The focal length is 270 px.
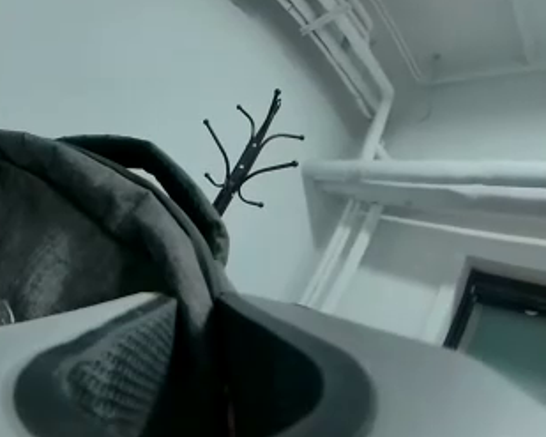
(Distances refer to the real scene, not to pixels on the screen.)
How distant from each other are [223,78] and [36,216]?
175.9 cm

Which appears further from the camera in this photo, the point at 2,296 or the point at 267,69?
the point at 267,69

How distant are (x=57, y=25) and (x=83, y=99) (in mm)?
474

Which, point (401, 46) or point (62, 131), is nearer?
point (62, 131)

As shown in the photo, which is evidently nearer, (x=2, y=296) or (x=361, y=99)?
(x=2, y=296)

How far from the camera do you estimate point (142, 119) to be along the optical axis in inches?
51.81

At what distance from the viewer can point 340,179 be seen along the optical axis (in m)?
2.073

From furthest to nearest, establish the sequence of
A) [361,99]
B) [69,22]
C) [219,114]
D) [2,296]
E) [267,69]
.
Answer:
[361,99] > [267,69] > [219,114] > [69,22] > [2,296]

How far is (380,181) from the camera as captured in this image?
70.00 inches

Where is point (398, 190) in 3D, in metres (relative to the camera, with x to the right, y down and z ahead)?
(0.824, -0.161, 1.750)

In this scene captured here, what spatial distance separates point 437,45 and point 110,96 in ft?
8.627

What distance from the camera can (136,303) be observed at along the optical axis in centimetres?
9.0

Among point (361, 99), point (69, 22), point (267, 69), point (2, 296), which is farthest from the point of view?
point (361, 99)

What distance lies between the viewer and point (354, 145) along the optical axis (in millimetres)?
2563

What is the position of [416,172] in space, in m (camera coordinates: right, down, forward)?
(0.828, -0.233, 1.504)

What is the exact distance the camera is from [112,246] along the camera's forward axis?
0.111 metres

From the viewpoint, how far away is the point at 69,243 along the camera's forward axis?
0.352 feet

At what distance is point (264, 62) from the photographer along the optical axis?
1770 mm

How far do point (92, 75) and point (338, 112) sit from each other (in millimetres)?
2060

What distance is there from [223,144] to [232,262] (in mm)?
844

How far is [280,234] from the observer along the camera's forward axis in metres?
2.169

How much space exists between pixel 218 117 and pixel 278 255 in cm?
118.0

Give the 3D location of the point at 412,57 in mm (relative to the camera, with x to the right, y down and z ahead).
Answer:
(1244, -1260, 1956)
